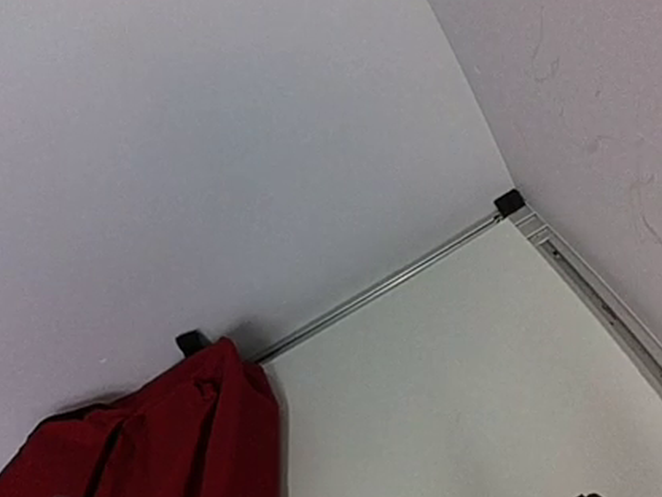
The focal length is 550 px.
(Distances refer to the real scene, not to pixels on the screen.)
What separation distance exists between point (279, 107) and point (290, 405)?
0.962ft

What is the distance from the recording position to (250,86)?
506 millimetres

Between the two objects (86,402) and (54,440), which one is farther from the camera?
(86,402)

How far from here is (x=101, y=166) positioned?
0.520m

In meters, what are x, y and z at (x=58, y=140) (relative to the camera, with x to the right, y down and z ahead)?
(-0.273, -0.108, 0.498)

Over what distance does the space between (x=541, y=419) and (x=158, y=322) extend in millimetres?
441

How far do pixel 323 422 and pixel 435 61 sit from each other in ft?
1.197

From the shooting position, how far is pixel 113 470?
20.34 inches

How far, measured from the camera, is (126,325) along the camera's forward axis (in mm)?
619

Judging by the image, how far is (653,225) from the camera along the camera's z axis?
0.290 meters

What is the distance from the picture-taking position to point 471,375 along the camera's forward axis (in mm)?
437

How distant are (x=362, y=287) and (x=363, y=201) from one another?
110 millimetres

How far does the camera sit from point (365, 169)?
0.566 meters

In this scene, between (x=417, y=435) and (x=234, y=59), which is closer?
(x=417, y=435)

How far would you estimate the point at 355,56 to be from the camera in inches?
19.90

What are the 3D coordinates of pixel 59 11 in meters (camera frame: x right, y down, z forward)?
(-0.253, -0.221, 0.437)

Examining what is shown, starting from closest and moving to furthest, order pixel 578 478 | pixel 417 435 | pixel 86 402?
pixel 578 478, pixel 417 435, pixel 86 402

